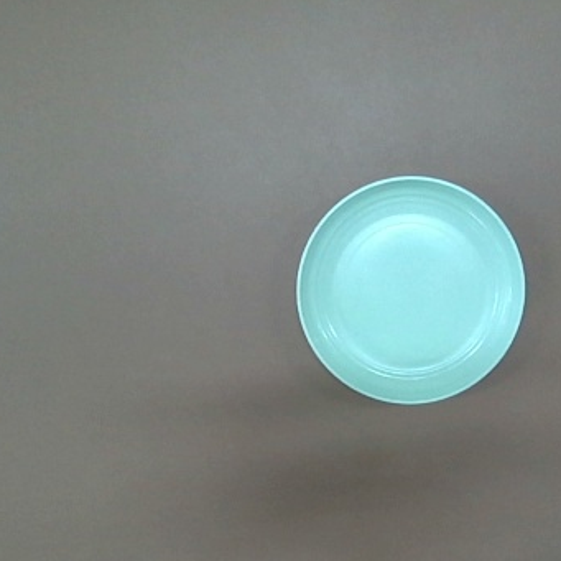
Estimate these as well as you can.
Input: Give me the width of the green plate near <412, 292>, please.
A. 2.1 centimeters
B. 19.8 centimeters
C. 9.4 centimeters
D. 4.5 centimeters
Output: B
